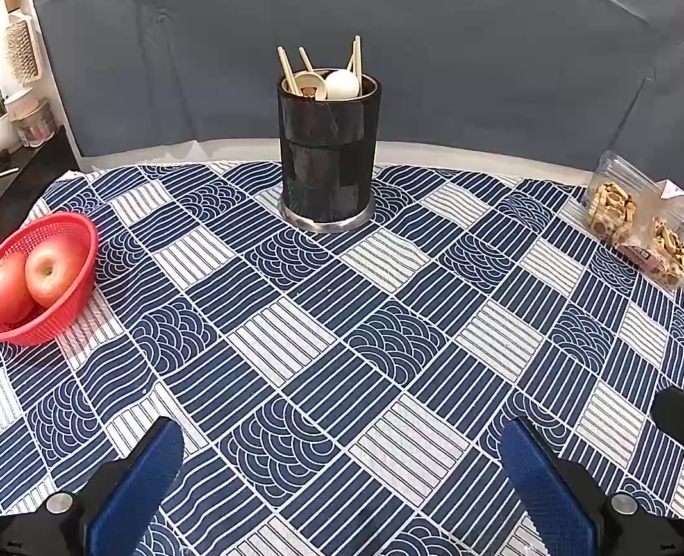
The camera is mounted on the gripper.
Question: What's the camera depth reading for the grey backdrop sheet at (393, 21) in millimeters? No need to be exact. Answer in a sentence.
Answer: It's 429 mm away.

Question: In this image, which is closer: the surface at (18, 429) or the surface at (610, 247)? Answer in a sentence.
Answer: The nearer one is the surface at (18, 429).

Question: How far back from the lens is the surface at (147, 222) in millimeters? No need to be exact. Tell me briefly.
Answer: Estimated at 450 mm.

